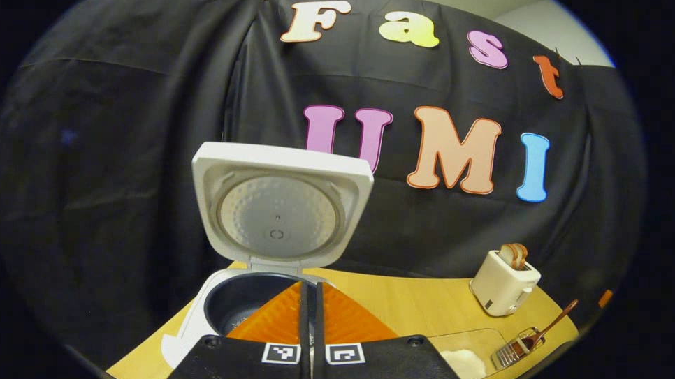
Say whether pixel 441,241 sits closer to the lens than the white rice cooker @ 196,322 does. No.
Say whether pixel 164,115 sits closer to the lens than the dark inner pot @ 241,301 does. No.
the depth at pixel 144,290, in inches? 15.8 in from the camera.
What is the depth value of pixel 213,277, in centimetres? 29.9 cm.
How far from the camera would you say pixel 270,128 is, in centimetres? About 73.8 cm from the camera.
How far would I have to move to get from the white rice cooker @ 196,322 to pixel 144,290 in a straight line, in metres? approx 0.454 m
